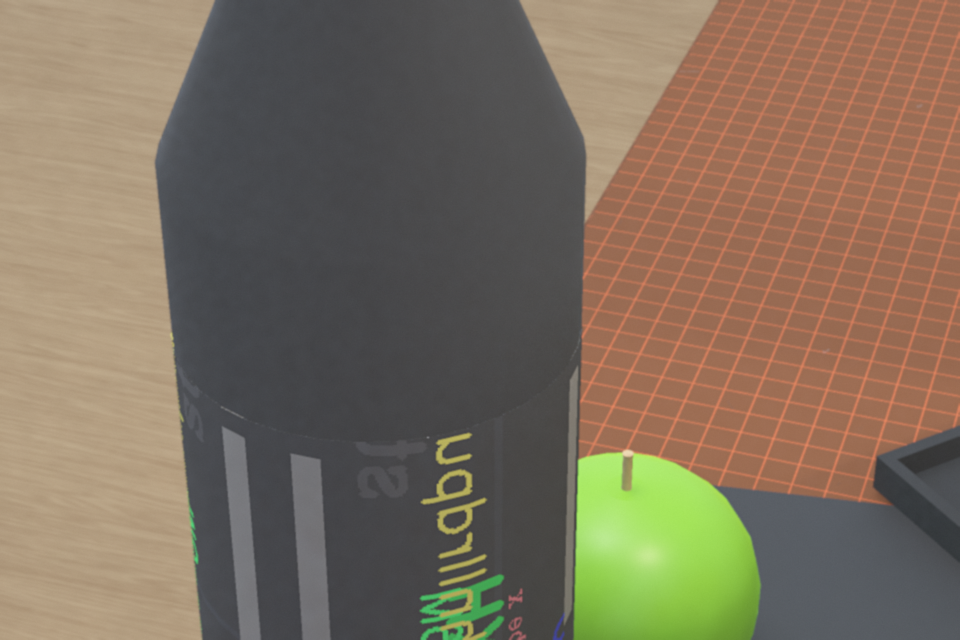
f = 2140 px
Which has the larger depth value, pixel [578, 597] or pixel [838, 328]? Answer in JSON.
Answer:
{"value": "pixel [838, 328]"}
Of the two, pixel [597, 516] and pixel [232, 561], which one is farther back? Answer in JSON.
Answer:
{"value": "pixel [597, 516]"}
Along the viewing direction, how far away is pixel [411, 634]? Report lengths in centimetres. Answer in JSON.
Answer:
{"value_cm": 39.2}
